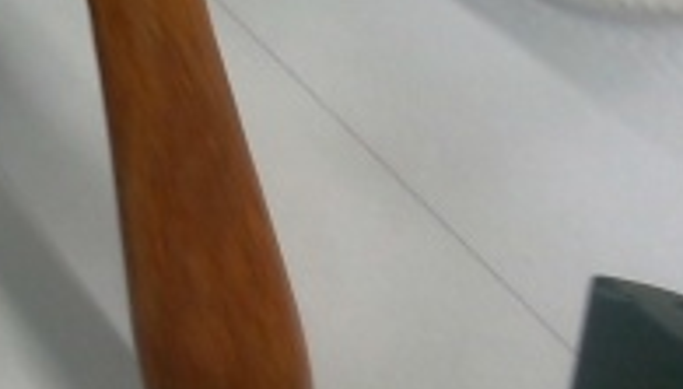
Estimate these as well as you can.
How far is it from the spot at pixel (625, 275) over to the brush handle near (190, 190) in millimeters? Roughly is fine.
Roughly 136 millimetres.
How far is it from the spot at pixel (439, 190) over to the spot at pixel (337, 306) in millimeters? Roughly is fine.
Roughly 47 millimetres.
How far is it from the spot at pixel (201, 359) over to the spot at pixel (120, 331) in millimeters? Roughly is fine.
Roughly 81 millimetres.
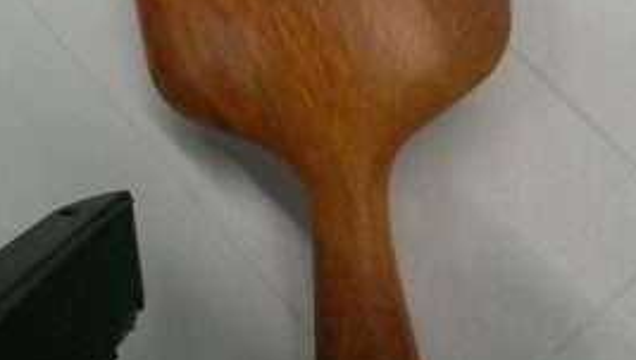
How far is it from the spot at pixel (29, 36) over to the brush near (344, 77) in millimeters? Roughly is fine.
Roughly 106 millimetres.
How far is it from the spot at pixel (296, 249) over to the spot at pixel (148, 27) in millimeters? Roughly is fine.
Roughly 64 millimetres.
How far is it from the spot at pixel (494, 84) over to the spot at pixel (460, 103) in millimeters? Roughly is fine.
Roughly 11 millimetres.
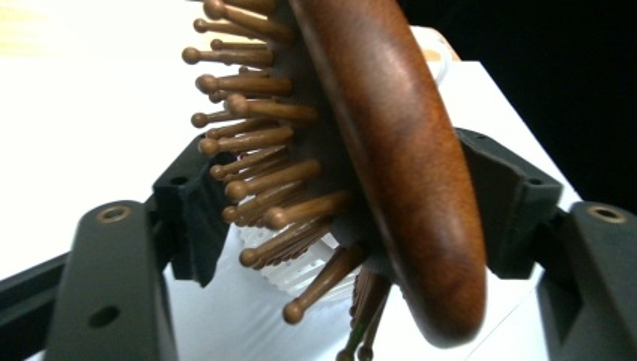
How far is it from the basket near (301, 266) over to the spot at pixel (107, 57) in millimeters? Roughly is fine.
Roughly 205 millimetres.
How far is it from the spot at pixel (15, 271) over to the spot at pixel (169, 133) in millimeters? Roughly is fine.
Roughly 111 millimetres.
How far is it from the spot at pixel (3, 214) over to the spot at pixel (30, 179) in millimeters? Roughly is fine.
Roughly 21 millimetres.
